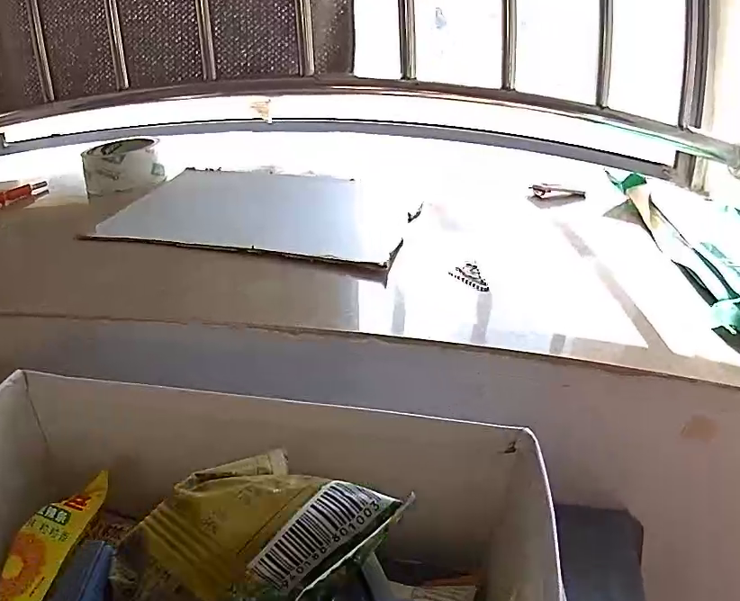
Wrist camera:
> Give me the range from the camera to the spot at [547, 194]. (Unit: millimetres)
Approximately 610 mm
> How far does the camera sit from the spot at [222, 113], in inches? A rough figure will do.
Approximately 31 in
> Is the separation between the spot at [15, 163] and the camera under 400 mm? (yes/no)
No
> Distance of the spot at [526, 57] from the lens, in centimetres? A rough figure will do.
Approximately 64 cm
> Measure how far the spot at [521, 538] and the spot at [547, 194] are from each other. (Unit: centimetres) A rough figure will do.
Approximately 46 cm
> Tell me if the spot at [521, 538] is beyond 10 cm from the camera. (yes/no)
Yes
